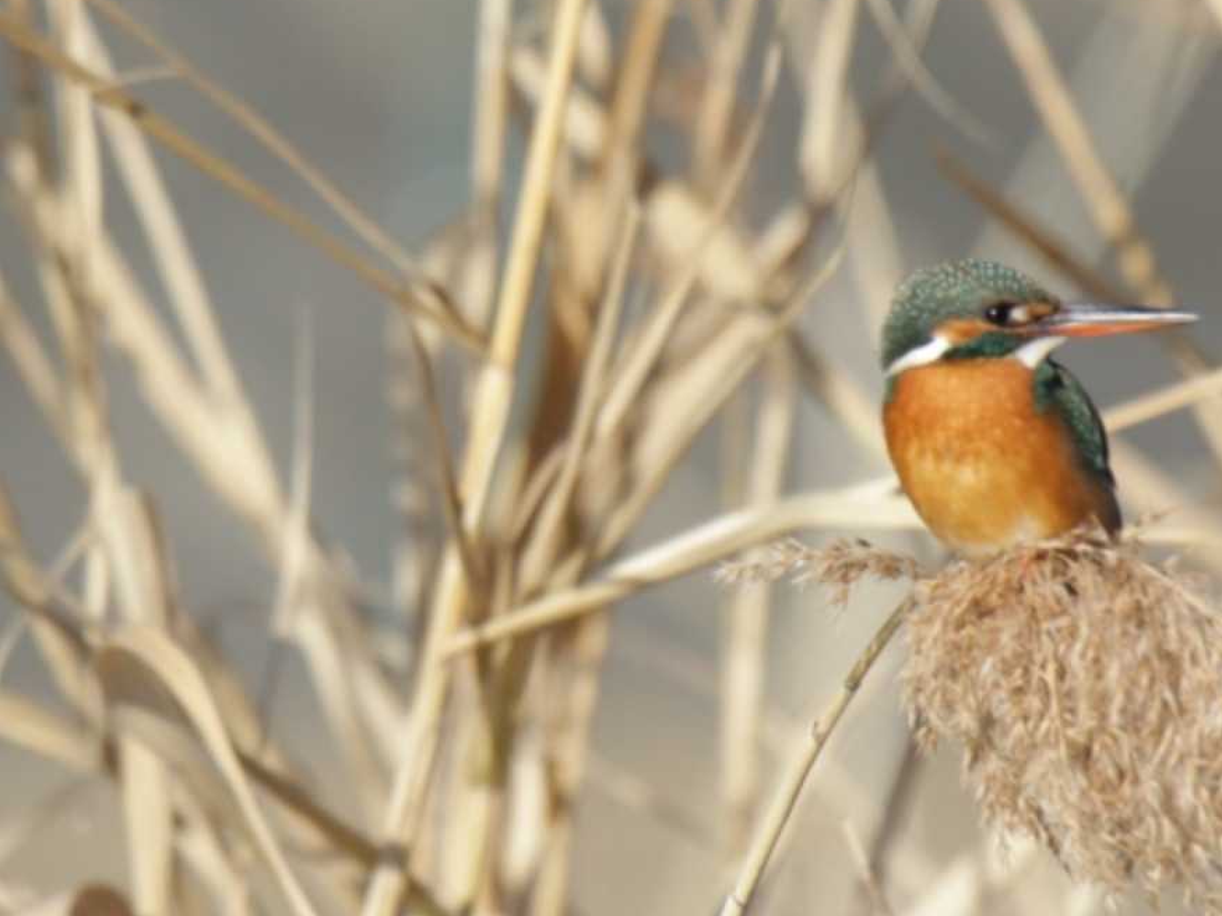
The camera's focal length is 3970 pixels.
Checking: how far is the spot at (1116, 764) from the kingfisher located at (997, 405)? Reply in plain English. Straight line: 148 mm.
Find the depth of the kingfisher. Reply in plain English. Depth: 1126 mm.
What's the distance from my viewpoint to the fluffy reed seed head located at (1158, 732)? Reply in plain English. About 1011 mm from the camera.
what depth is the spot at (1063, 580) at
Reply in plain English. Looks like 1051 mm.
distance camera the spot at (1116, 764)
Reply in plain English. Roughly 1009 mm.
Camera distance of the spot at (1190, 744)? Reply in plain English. Looks like 1006 mm.
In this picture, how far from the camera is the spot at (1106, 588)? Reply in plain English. About 1040 mm.
